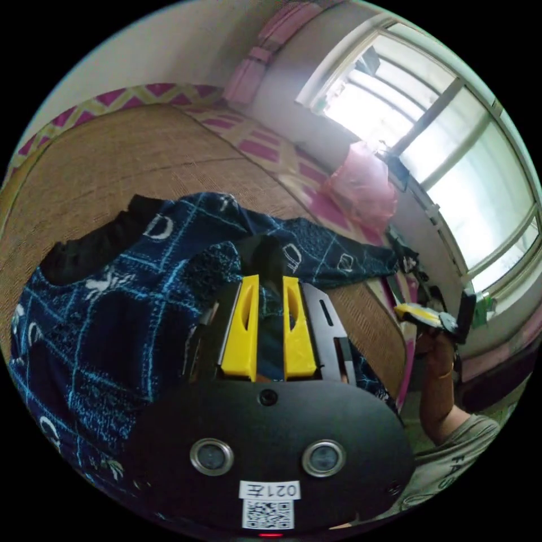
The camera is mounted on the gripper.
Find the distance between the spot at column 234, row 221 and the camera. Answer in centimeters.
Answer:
31.7 cm
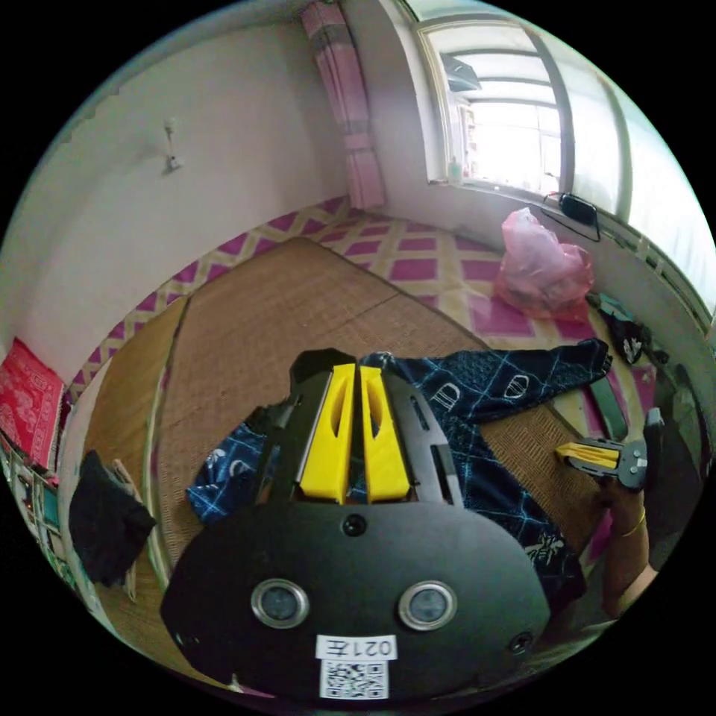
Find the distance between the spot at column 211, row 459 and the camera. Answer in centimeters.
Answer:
46.9 cm
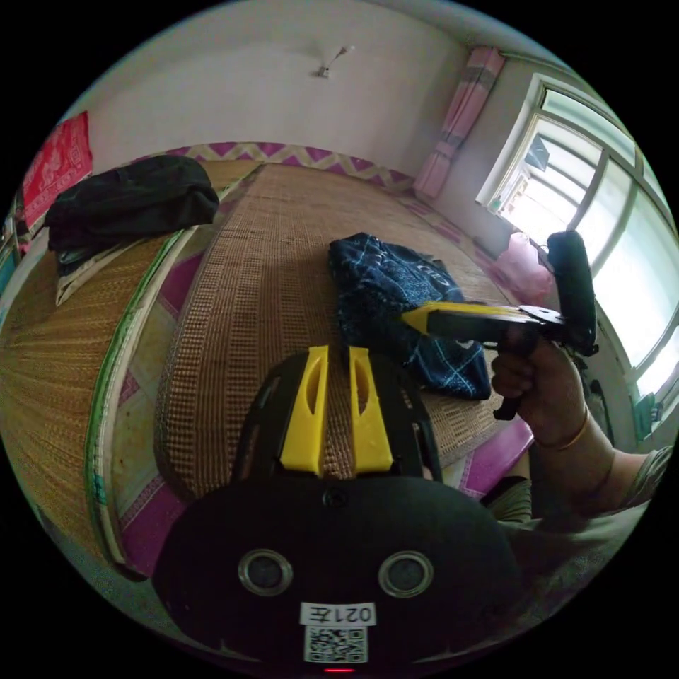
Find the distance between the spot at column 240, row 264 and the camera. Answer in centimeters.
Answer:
36.5 cm
